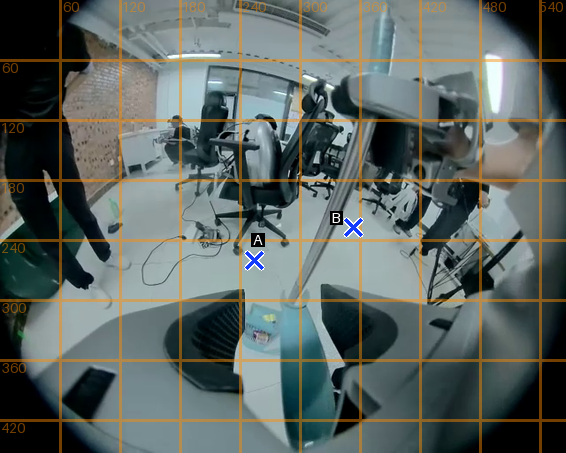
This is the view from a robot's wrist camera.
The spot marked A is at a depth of 925mm.
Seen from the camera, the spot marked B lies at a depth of 1568mm.
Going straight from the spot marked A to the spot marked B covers 1272mm.
